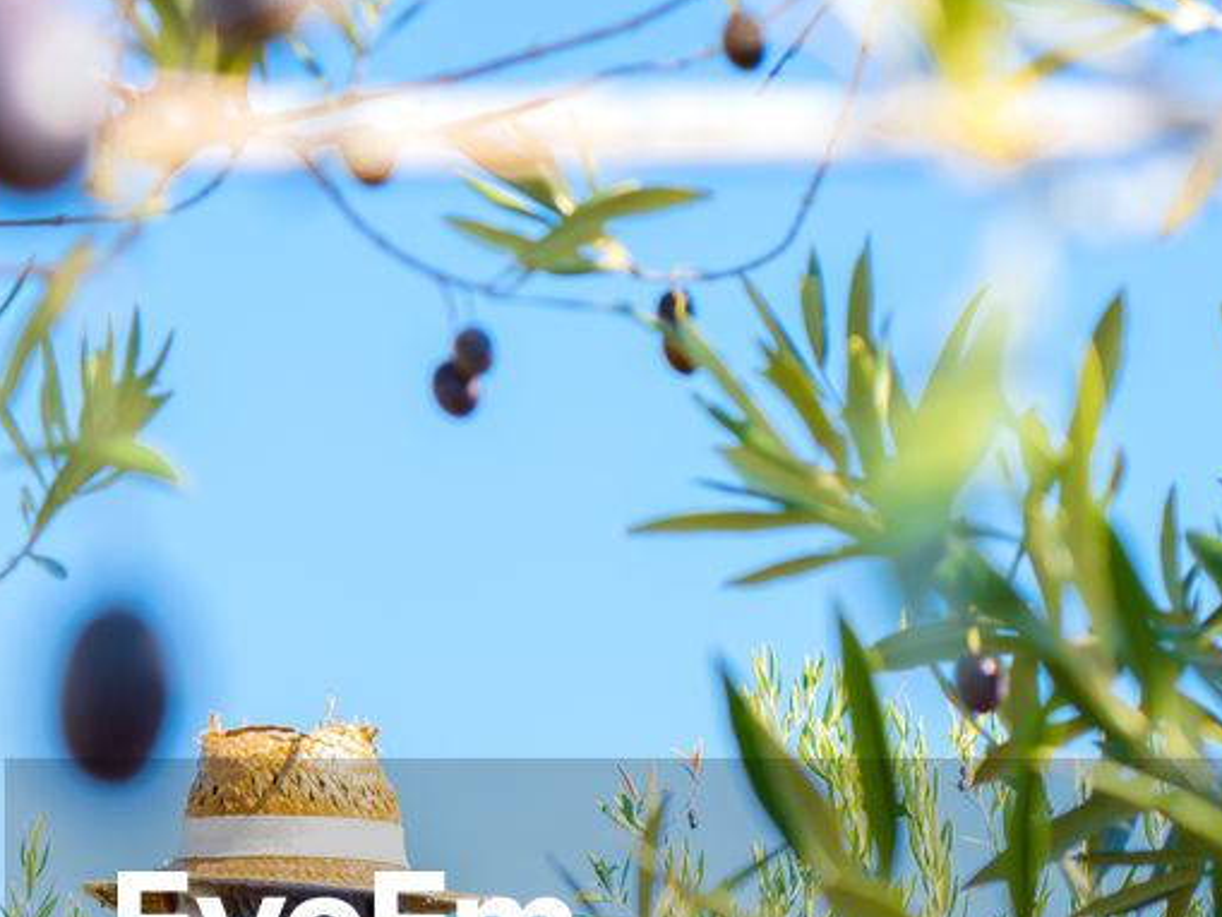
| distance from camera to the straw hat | 332 centimeters |
